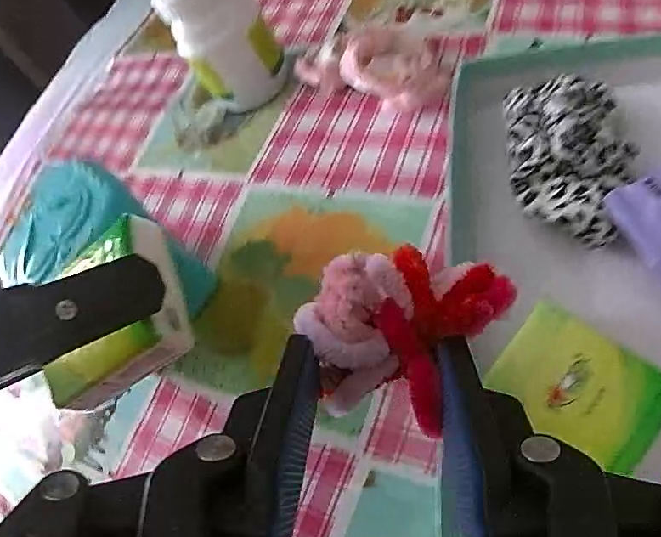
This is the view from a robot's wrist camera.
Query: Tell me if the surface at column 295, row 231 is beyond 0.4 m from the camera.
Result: no
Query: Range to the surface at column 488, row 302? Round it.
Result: 0.12 m
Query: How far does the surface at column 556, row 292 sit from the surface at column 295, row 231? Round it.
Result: 0.14 m
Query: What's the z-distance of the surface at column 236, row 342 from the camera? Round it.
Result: 0.26 m
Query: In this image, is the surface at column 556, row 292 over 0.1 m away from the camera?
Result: yes
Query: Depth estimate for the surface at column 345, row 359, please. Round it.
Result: 0.12 m
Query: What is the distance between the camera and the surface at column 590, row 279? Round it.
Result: 0.19 m
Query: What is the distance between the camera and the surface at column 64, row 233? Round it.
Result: 0.21 m
